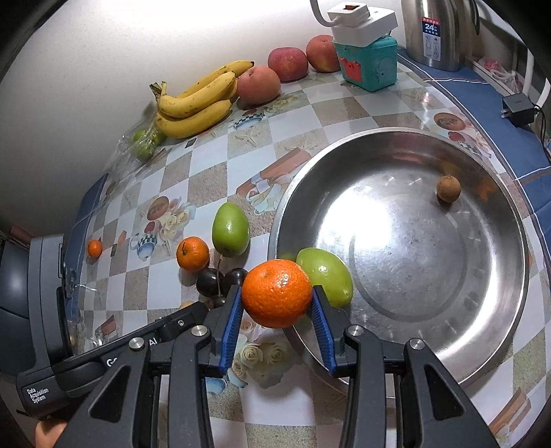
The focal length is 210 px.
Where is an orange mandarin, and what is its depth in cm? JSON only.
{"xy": [277, 292], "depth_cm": 10.2}
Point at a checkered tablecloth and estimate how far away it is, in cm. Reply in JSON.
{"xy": [206, 179], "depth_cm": 27.1}
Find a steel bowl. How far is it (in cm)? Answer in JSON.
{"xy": [430, 276], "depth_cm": 13.8}
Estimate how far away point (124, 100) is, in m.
0.346
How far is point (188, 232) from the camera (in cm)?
24.7
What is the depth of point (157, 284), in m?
0.237
